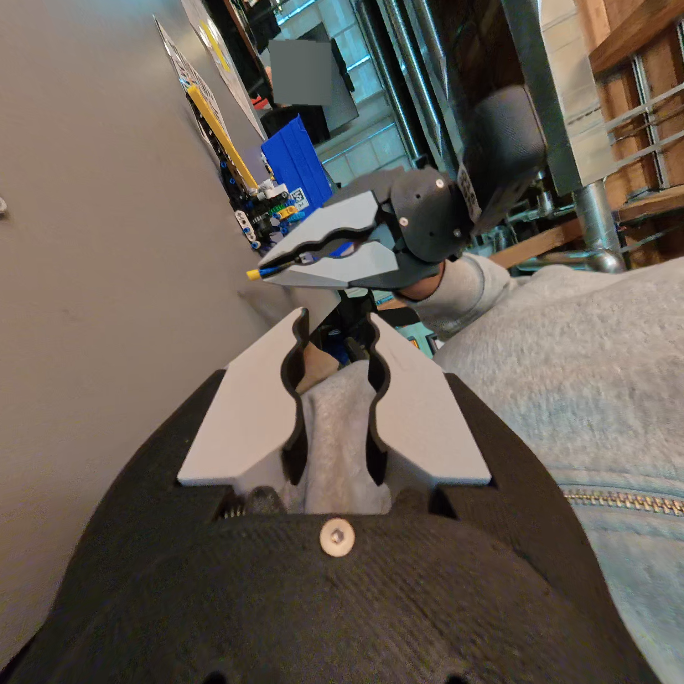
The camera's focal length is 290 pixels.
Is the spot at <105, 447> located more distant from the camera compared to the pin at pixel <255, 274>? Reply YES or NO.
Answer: NO.
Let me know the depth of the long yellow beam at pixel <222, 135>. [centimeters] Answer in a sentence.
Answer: The camera is separated from the long yellow beam at pixel <222, 135> by 28.7 cm.
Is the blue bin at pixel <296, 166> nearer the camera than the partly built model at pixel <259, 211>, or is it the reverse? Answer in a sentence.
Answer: In the comparison between the blue bin at pixel <296, 166> and the partly built model at pixel <259, 211>, the closer to the camera is the partly built model.
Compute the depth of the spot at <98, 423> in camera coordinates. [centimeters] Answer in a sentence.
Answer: Measured from the camera, the spot at <98, 423> is 9.4 cm away.
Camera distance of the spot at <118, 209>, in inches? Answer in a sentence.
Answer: The range from the camera to the spot at <118, 209> is 5.6 in.
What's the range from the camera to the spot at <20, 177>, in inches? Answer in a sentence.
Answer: Measured from the camera, the spot at <20, 177> is 4.1 in away.
